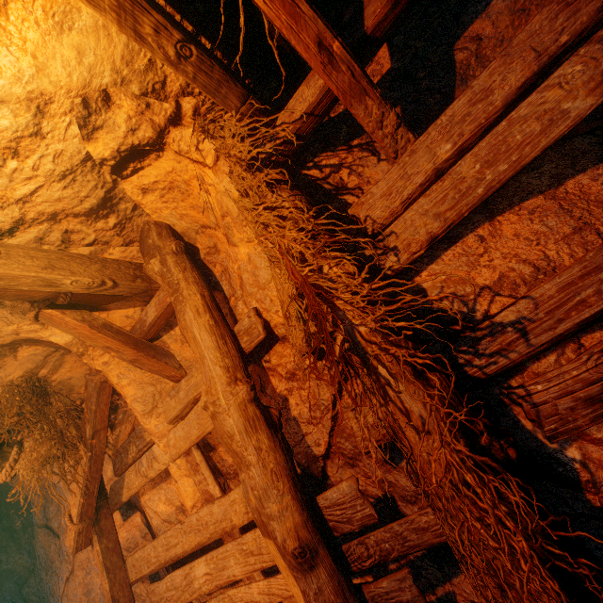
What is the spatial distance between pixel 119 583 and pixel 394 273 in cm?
393

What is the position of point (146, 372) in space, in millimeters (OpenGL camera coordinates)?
(-1467, -673, -2854)

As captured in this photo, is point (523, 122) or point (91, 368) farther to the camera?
point (91, 368)

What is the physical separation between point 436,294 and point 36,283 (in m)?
2.56

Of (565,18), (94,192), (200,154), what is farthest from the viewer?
(94,192)

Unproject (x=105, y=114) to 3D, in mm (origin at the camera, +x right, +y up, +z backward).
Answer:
(-1197, 1145, -1846)

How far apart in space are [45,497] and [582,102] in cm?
781

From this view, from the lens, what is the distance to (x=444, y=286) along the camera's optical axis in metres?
1.67

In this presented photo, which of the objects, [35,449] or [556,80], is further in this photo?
[35,449]

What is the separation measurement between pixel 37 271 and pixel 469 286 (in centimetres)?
267

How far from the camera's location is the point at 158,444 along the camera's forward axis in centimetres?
280

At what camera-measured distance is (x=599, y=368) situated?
1233mm

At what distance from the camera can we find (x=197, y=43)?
147cm

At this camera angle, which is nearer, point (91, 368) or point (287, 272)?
point (287, 272)

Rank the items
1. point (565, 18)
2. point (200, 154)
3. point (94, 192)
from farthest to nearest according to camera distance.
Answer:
point (94, 192), point (200, 154), point (565, 18)

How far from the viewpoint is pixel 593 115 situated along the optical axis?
1578 mm

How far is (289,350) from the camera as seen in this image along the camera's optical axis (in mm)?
2252

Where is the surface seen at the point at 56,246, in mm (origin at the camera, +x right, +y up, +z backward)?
(-1943, 436, -2387)

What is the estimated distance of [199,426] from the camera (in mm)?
2521

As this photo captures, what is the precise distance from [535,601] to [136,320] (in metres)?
3.13

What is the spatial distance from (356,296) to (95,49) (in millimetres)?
1912

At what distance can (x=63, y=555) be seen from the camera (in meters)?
4.39

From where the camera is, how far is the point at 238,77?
182 cm
